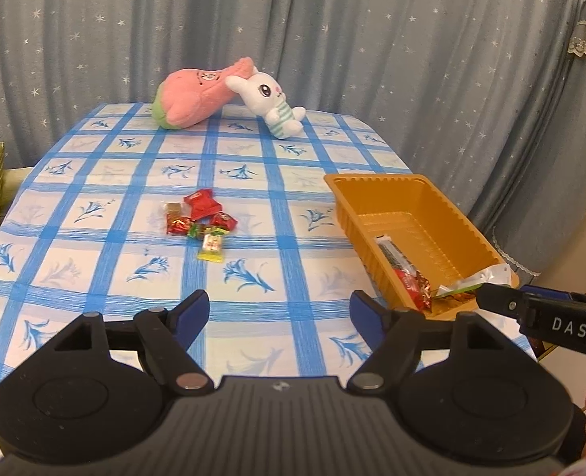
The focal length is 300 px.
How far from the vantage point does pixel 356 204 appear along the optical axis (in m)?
0.466

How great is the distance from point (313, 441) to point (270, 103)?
60.6 centimetres

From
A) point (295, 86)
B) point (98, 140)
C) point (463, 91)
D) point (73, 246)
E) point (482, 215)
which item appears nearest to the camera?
point (73, 246)

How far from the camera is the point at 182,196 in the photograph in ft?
1.417

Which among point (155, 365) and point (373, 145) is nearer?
point (155, 365)

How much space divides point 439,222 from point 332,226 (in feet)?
0.605

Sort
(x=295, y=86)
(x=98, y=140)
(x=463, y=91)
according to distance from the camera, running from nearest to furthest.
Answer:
(x=98, y=140) < (x=295, y=86) < (x=463, y=91)

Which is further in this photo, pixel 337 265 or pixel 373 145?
pixel 373 145

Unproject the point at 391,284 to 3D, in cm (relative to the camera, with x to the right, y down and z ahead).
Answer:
(10.8, 5.2, 31.5)

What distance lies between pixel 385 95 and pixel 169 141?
69.5cm

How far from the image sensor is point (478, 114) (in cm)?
94.5

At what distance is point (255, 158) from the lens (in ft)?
1.809

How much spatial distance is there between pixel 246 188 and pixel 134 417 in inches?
17.65

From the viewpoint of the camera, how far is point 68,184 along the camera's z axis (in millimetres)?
399

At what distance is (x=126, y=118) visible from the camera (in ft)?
1.999

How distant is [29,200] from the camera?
348 mm

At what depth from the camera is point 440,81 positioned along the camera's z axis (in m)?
0.891

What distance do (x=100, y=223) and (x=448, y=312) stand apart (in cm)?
45.0

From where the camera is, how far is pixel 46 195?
0.369m

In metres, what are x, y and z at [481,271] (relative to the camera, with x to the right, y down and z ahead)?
(0.243, 0.046, 0.332)

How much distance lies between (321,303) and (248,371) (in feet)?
0.389

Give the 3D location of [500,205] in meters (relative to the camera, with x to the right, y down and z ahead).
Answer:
(1.072, -0.152, 1.270)

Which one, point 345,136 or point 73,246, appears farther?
point 345,136
